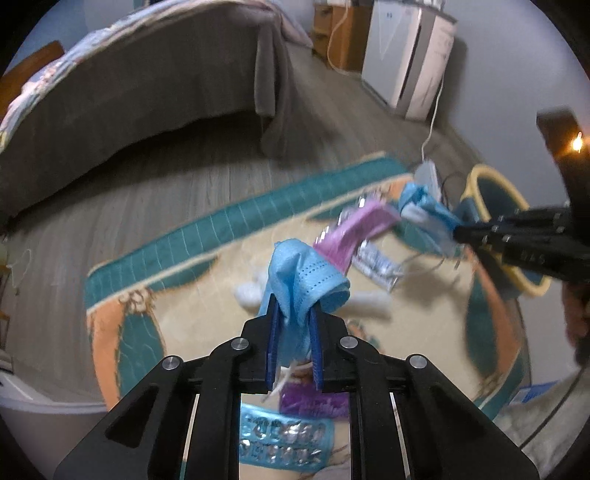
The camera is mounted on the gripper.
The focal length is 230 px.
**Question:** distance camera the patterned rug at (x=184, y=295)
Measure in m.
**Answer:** 0.216 m.

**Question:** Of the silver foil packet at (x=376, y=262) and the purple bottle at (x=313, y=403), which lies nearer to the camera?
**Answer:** The purple bottle, I think.

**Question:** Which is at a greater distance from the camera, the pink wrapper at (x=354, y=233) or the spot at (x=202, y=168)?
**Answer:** The spot at (x=202, y=168) is further away.

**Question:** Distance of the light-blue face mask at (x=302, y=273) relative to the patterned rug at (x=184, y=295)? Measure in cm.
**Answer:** approx 16.6 cm

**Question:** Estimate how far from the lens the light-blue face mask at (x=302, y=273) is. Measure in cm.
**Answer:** It's roughly 10.9 cm from the lens.

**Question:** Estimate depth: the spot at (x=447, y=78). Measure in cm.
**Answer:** The depth is 65.5 cm.

